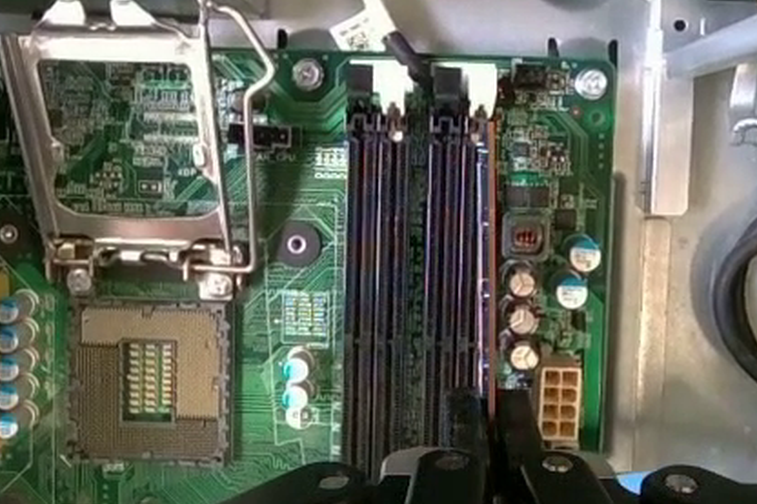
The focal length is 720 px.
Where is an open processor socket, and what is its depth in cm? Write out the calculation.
Location: (150, 381)
Edge pixels: (72, 380), (226, 384)
Span in pixels = sqrt((226 - 72)**2 + (384 - 380)**2) = 154 px
Physical span ~ 4.0 cm
Distance from the camera = focal length * physical span / span in pixels = 720 * 4.0 / 154 = 18.7 cm
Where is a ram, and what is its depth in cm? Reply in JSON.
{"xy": [488, 272], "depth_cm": 17.6}
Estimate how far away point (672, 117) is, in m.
0.19
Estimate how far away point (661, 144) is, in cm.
18.8
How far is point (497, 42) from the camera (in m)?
0.19
